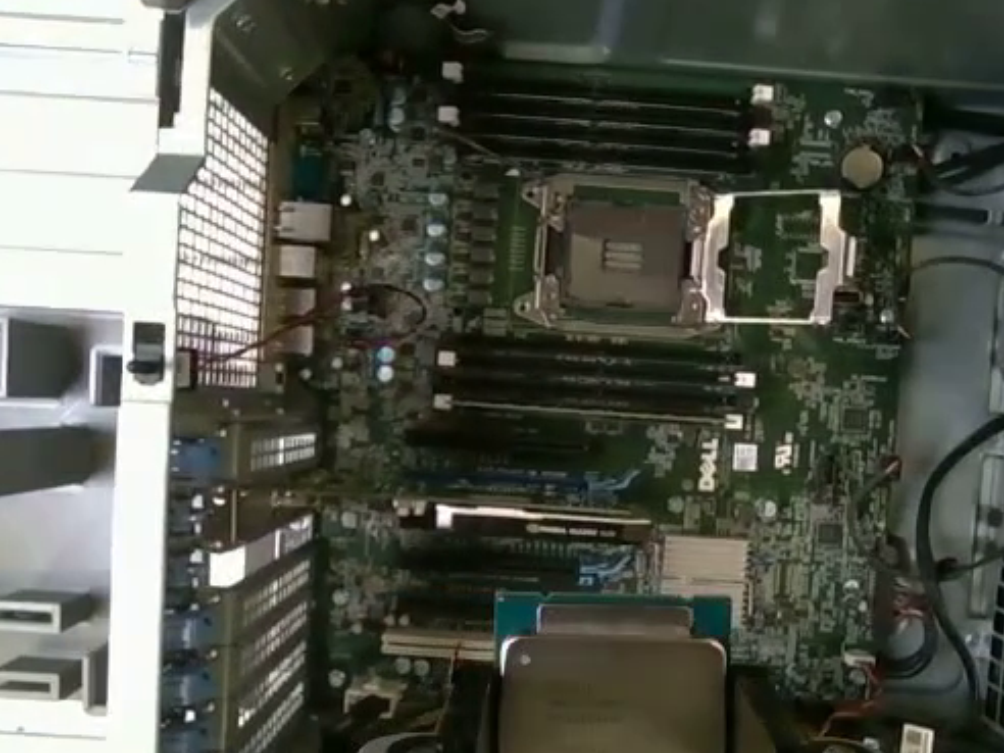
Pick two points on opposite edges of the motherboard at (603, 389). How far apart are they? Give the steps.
True size ≈ 29.3 cm
Edges: (307, 384), (896, 394)
Apparent size = sqrt((896 - 307)^2 + (394 - 384)^2) = 589 px
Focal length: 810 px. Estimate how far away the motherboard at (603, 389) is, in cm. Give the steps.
Depth = focal length * true size / apparent size = 810 * 29.3 / 589 = 40.3 cm
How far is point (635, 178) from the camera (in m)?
0.393
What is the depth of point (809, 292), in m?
0.399
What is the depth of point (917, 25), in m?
0.333
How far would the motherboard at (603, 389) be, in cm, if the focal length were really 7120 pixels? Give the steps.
Depth = focal length * true size / apparent size = 7120 * 29.3 / 589 = 354.2 cm
